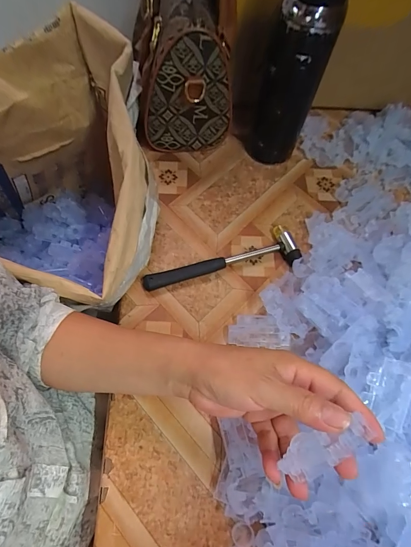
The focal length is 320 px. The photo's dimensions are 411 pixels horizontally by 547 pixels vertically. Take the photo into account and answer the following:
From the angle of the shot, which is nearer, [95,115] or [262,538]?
[262,538]

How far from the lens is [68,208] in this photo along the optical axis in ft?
2.311

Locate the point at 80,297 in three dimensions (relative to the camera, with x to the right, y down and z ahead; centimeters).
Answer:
(-13.3, 2.9, 33.6)

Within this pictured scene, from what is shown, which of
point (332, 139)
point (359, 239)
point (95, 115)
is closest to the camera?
point (359, 239)

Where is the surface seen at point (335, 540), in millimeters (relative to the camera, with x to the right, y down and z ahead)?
(108, 222, 242)

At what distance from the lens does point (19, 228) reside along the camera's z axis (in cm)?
78.1

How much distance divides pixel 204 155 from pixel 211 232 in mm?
155

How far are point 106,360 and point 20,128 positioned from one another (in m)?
0.493

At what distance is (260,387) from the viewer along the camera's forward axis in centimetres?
21.2

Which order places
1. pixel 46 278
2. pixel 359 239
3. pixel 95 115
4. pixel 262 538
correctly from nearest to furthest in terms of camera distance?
1. pixel 262 538
2. pixel 46 278
3. pixel 359 239
4. pixel 95 115

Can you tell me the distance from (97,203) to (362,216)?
548 mm

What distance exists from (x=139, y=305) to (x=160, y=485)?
19.9 cm

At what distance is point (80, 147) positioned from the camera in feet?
2.326

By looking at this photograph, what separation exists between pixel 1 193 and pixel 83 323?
550 millimetres

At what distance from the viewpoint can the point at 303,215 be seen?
491mm

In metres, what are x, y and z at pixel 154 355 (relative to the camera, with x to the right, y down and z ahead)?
(-0.043, 0.071, 0.257)

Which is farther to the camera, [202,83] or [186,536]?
[202,83]

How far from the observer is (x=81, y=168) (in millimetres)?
831

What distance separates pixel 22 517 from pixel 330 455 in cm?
26.5

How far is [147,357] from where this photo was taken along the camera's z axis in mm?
259

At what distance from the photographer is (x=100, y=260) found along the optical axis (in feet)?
2.185

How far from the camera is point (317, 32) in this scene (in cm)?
40.3

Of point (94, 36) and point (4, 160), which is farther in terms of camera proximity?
point (4, 160)
